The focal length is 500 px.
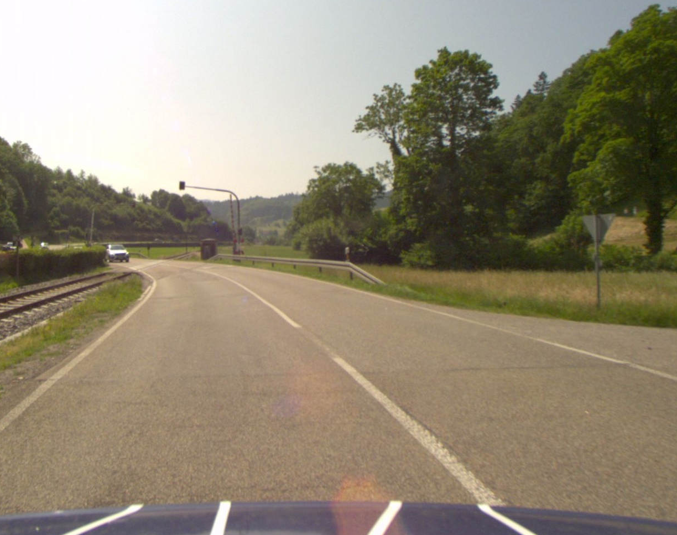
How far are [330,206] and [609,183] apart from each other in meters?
27.4

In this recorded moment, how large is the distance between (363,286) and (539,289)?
499cm

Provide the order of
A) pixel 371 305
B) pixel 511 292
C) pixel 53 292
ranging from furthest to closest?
1. pixel 53 292
2. pixel 511 292
3. pixel 371 305

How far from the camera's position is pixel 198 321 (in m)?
10.8

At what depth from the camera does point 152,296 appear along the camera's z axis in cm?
1629

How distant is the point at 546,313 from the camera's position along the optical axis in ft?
42.0

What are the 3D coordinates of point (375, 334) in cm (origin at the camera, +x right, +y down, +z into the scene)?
(51, 113, 892)

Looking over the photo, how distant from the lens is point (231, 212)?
4044cm

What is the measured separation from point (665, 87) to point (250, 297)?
4442cm

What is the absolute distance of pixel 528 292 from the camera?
14419mm

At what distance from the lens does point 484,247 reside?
42.1 meters

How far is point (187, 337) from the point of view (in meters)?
8.91

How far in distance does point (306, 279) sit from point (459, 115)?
28488 millimetres

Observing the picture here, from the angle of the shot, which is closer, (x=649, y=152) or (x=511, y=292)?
(x=511, y=292)

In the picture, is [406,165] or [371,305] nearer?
[371,305]

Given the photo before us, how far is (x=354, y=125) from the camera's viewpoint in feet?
169

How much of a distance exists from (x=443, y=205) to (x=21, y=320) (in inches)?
1525

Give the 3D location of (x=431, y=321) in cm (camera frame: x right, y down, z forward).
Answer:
(164, 102, 1039)

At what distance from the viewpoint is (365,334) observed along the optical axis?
8.93 meters

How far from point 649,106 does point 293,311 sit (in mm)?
48306

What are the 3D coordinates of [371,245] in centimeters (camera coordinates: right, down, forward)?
(285, -235, 5459)

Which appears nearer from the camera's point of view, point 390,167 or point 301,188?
point 390,167

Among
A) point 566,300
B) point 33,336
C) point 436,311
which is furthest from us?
point 566,300
